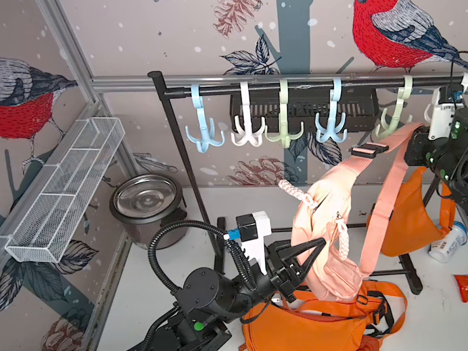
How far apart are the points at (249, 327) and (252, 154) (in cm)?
61.7
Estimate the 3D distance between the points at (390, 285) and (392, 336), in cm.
14.9
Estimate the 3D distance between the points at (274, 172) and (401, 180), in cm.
60.2
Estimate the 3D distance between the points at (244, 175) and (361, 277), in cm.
71.9
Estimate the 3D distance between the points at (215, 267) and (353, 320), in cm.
43.2
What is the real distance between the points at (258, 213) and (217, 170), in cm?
78.4
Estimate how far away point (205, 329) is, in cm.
51.6
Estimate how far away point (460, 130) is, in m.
0.494
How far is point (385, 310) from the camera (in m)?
0.901
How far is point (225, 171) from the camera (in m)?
1.238
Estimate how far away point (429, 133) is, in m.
0.595
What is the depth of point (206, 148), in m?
0.680
